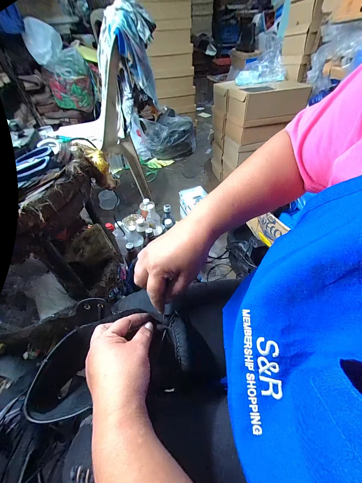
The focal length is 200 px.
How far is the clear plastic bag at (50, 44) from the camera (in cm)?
120.3
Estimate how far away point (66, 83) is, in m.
1.26
